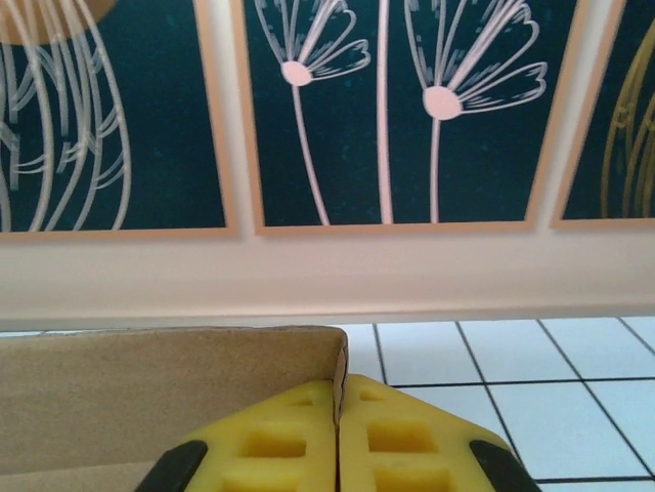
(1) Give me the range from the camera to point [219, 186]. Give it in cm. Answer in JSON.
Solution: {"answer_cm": 44.7}
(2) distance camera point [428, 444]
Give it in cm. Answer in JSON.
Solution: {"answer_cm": 6.7}
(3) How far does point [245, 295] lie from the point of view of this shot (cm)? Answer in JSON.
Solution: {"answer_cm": 51.6}
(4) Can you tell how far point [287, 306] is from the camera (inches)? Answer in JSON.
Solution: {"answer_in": 20.6}
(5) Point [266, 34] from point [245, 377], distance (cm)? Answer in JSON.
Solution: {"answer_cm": 35.1}
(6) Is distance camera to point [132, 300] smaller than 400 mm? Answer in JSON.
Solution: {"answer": false}
